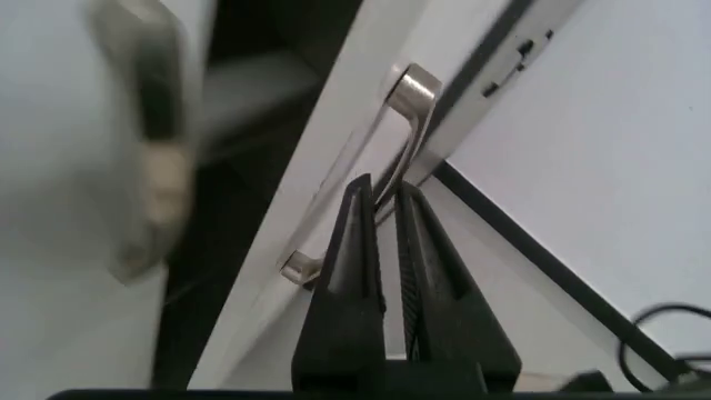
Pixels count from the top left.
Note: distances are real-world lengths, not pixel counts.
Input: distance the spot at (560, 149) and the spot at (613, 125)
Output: Approximately 12.2 centimetres.
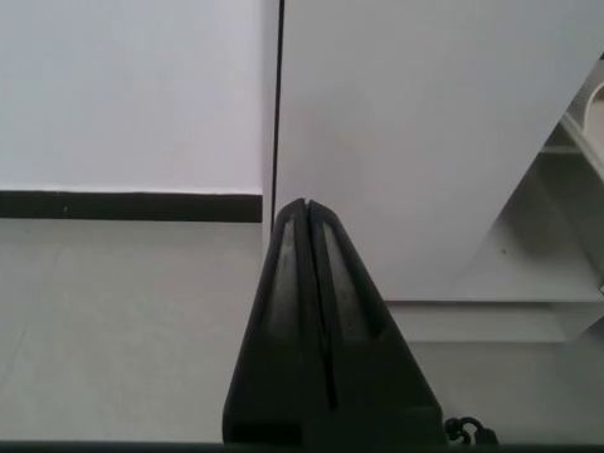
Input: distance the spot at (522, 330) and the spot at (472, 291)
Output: Approximately 21.0 centimetres.
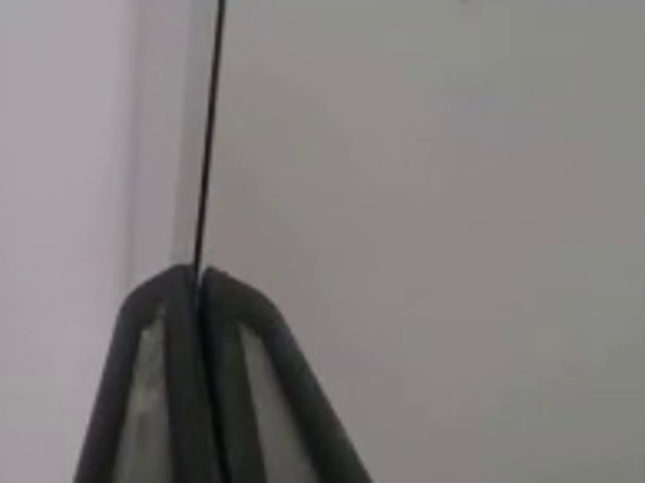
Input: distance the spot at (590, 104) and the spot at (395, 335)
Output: Approximately 12.3 centimetres.
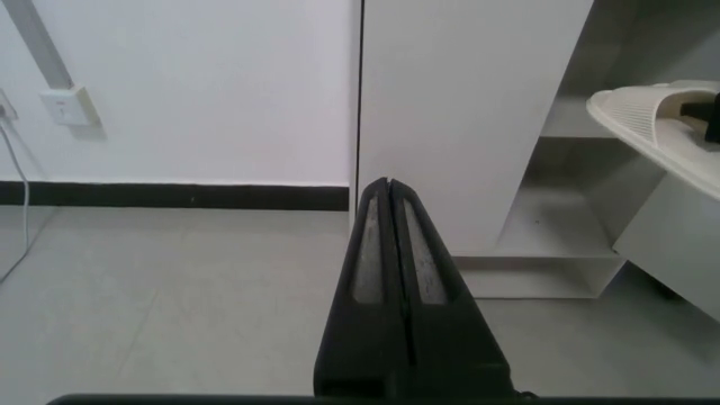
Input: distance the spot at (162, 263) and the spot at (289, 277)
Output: Approximately 26.7 centimetres.
